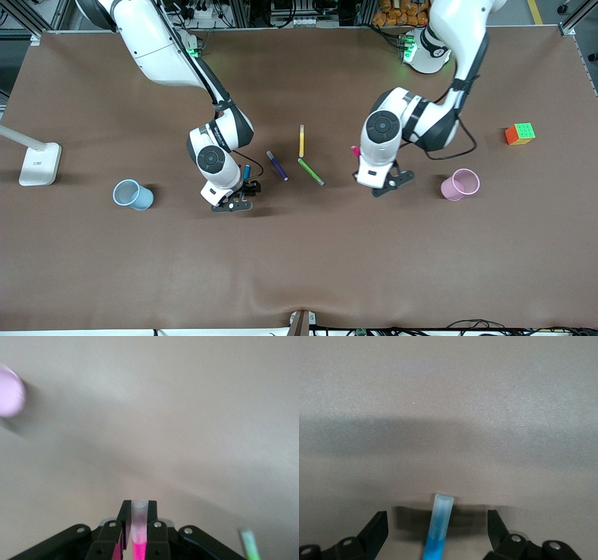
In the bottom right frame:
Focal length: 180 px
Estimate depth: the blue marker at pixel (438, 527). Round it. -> Somewhere near 0.15 m.
